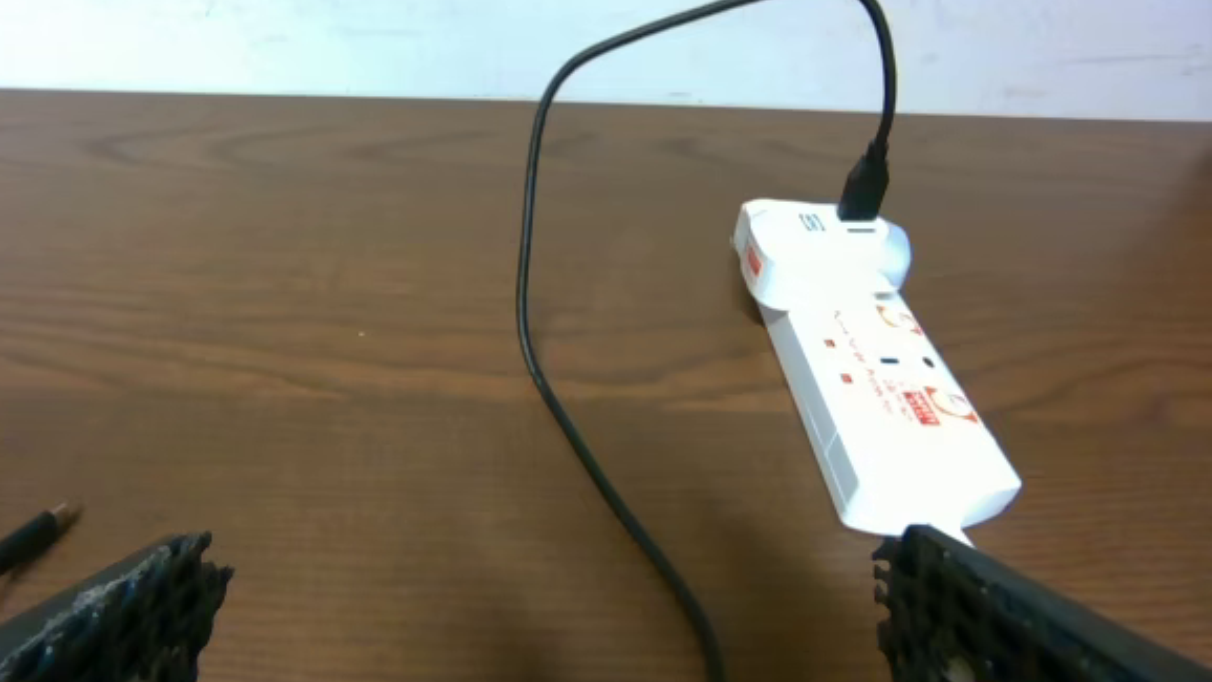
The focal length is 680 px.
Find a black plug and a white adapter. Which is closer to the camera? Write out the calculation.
Black plug: pixel (869, 177), depth ≈ 29.9 cm
White adapter: pixel (915, 469), depth ≈ 23.5 cm
Compare the depths: 23.5 < 29.9
Answer: white adapter
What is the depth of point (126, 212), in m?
0.426
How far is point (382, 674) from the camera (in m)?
0.208
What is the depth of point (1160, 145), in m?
0.496
